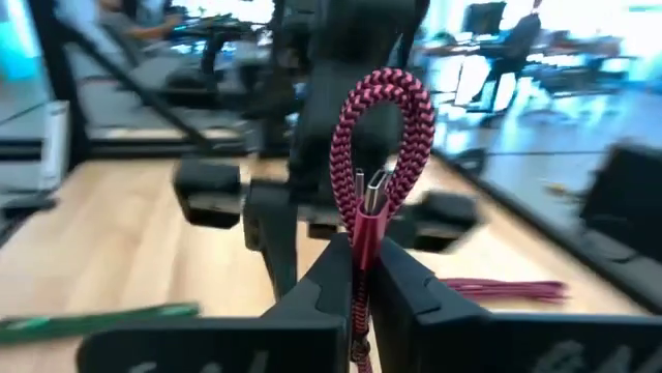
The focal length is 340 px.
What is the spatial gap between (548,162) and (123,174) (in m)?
3.497

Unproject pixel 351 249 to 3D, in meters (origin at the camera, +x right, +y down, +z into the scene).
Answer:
(0.006, 0.016, 0.092)

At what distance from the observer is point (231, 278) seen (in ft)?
1.251

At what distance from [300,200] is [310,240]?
0.259m

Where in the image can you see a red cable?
[378, 135]

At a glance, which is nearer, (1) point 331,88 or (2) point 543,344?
(2) point 543,344

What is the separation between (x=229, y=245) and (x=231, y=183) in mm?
261

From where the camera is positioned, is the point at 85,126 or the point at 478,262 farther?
the point at 85,126

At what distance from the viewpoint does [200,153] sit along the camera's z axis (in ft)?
2.158

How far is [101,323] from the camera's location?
12.20 inches

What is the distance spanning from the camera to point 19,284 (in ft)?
1.124

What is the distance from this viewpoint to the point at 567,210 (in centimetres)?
226.3

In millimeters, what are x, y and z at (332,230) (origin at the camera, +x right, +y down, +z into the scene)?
(3, 27, 222)

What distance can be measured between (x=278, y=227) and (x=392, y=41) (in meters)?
0.126

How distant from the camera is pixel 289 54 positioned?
266mm

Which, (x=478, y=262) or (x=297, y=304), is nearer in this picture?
(x=297, y=304)

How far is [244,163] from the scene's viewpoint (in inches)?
25.92

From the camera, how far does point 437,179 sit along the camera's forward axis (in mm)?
674
